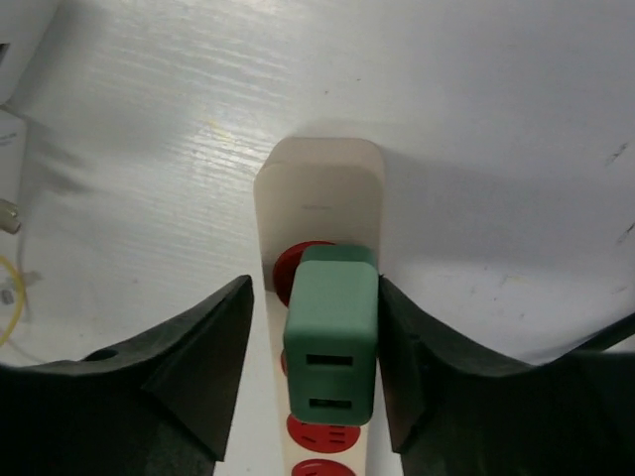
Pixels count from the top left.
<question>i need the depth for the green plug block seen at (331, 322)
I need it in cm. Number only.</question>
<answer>10.8</answer>
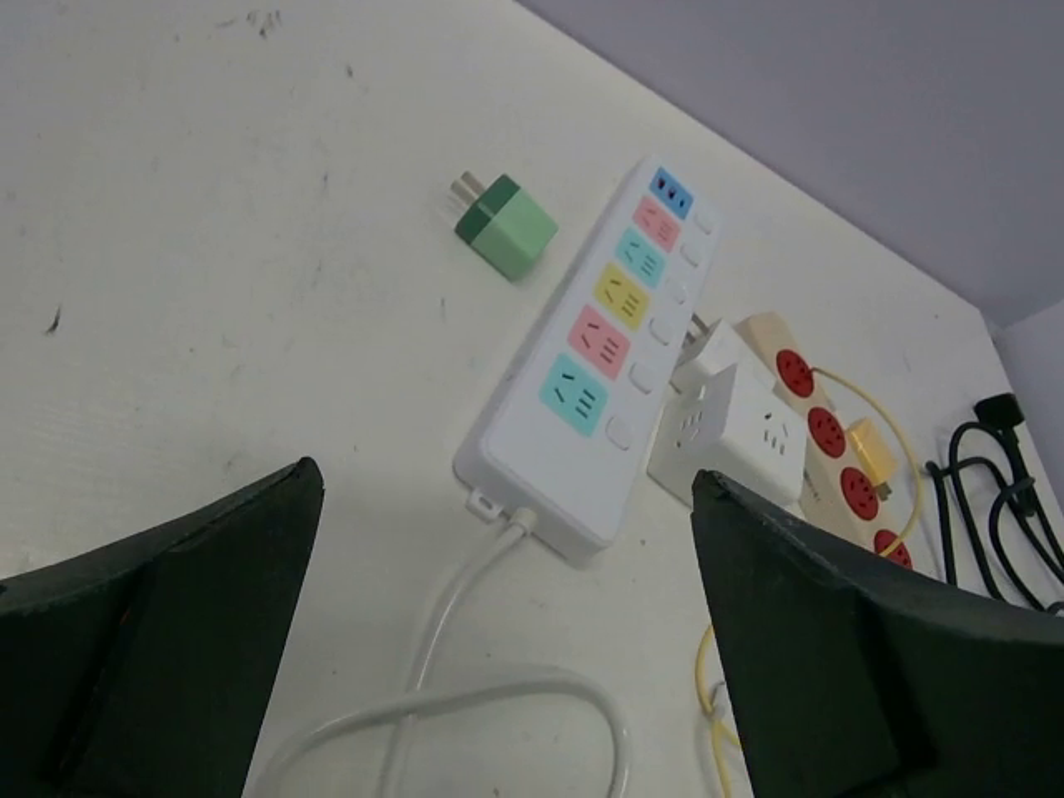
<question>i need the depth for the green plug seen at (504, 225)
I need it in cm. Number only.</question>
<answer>35.0</answer>
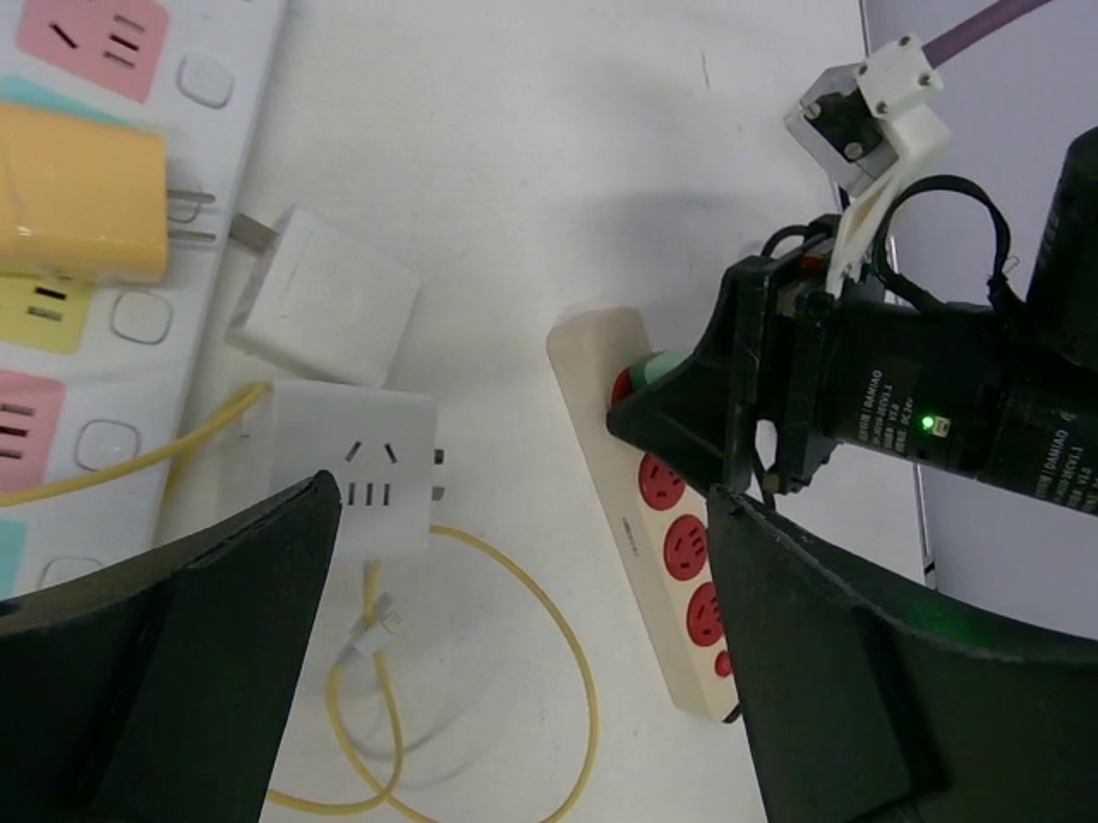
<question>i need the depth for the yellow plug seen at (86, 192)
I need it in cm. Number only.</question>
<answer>17.9</answer>
